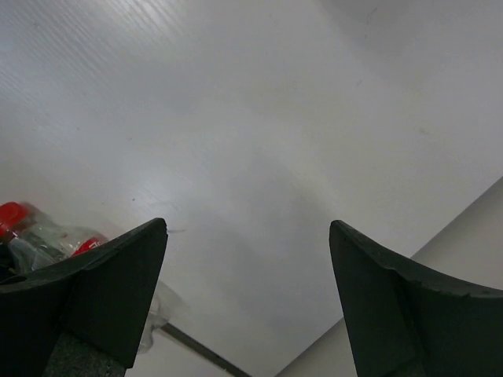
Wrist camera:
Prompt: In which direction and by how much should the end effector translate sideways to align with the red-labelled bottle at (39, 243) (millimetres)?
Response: left by 179 mm

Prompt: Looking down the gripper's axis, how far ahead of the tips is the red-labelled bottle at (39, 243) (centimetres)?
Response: approximately 4.7 cm

